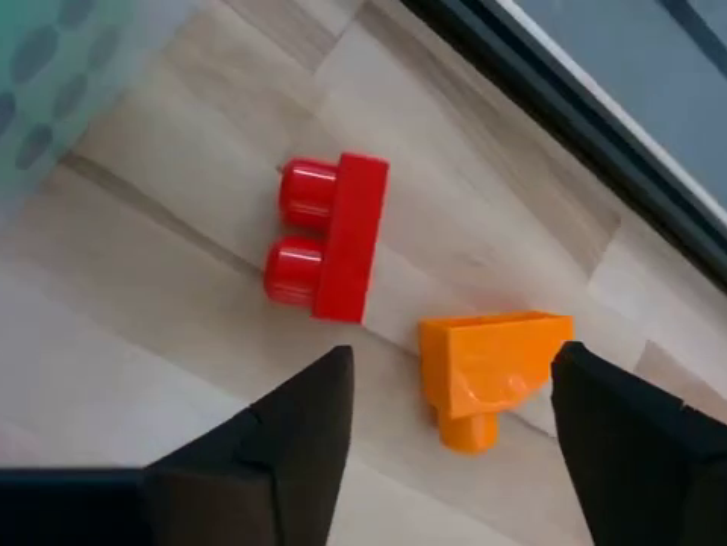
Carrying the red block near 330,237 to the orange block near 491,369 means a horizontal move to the right in the frame.
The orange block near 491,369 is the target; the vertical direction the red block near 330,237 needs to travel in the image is down.
